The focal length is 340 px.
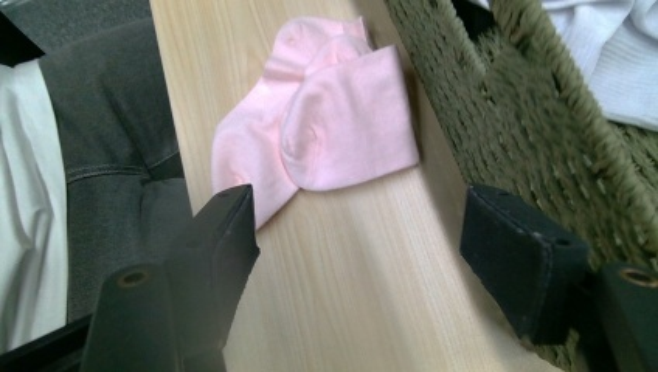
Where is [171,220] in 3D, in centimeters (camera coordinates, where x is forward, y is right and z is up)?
(33.7, -15.7, -3.5)

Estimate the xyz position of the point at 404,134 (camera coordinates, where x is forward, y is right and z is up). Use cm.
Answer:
(21.8, 4.9, 3.3)

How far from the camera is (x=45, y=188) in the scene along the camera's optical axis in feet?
1.03

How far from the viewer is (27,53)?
1.494 feet

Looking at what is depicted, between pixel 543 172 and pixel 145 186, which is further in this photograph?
pixel 145 186

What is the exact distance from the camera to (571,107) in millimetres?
111

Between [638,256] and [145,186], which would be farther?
[145,186]

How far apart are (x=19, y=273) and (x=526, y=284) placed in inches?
14.73

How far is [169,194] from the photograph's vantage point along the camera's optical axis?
0.36m

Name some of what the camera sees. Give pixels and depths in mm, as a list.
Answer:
- pink socks (318, 132): 226 mm

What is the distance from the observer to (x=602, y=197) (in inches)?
4.41

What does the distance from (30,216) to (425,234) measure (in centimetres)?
33.5

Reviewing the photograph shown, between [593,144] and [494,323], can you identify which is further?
[494,323]

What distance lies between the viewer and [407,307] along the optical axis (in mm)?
213

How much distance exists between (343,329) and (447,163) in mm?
129

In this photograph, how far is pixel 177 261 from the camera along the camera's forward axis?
6.8 centimetres

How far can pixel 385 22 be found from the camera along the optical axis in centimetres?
25.4

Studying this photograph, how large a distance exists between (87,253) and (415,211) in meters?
0.30
